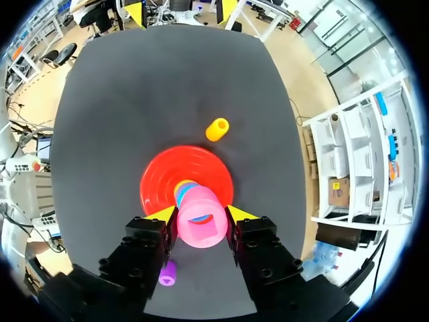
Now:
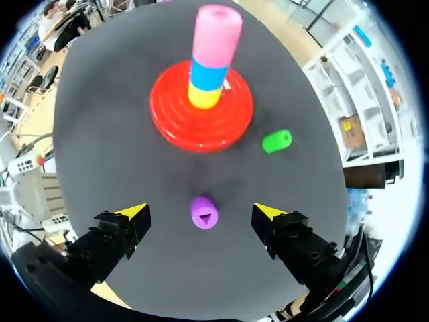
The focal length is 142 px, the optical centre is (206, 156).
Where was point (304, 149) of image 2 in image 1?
hidden
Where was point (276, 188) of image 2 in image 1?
[228, 265]
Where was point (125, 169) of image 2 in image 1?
[115, 226]
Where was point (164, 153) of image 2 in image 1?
hidden
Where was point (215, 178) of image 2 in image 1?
[182, 252]
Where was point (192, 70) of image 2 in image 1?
[178, 200]
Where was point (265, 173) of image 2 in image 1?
[223, 255]
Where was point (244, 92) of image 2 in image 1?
[227, 197]
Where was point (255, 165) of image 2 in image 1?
[216, 249]
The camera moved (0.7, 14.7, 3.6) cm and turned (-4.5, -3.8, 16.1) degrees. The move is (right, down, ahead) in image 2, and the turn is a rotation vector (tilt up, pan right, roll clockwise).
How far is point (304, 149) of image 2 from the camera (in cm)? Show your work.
Same point in image 1: hidden, so can't triangulate
Depth ≈ 24.8 cm
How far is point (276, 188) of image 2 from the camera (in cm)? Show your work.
Same point in image 1: (228, 265)
Lens distortion: too large to triangulate
Depth ≈ 23.0 cm
